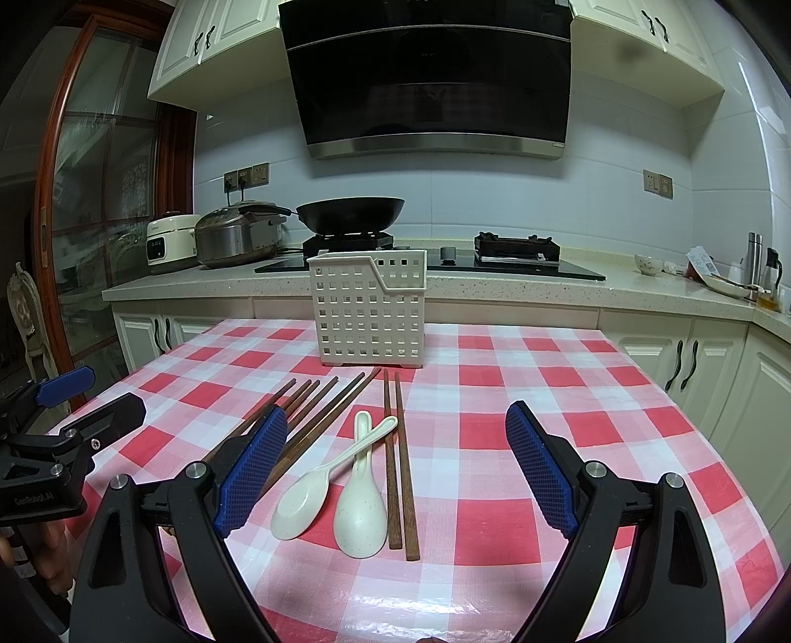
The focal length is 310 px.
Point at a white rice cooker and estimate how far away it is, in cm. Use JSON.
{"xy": [171, 249], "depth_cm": 91.7}
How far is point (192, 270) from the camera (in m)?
0.930
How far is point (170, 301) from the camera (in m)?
0.689
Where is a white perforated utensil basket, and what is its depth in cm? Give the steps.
Pixel: (369, 298)
Opposite edges: (367, 252), (367, 364)
Size in the image = 364 - 252 = 112 px
Actual size ≈ 14.7 cm
Depth = focal length · actual size / size in the image = 310 · 14.7 / 112 = 40.7 cm
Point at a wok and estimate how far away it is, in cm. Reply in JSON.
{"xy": [352, 215], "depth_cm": 72.0}
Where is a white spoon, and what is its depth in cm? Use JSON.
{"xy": [303, 498], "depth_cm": 17.5}
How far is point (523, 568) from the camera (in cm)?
13.1
